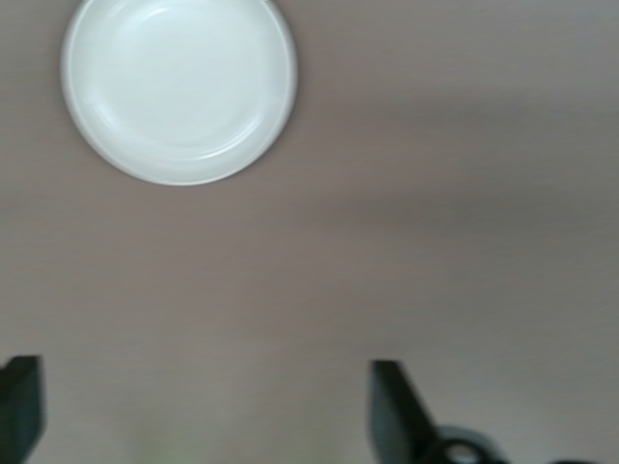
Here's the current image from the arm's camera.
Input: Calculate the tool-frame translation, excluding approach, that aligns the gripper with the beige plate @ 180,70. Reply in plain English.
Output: It needs 4.7 cm left and 10.8 cm up.
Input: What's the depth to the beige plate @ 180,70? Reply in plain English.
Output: Roughly 50.5 cm.
